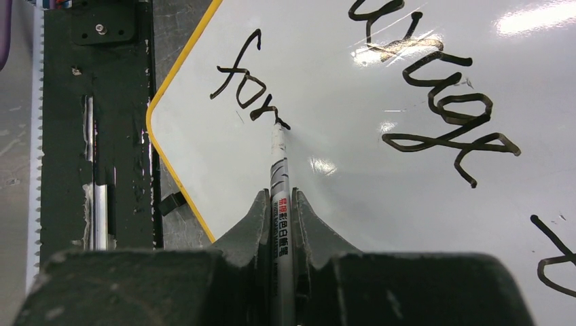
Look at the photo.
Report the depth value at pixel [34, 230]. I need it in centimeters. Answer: 29.4 cm.
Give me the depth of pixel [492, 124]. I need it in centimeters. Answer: 12.8 cm.
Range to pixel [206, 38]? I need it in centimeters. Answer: 20.4 cm.
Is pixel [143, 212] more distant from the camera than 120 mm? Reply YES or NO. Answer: YES.
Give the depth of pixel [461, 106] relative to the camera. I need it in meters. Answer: 0.133 m.
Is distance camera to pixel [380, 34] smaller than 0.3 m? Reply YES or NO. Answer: YES.
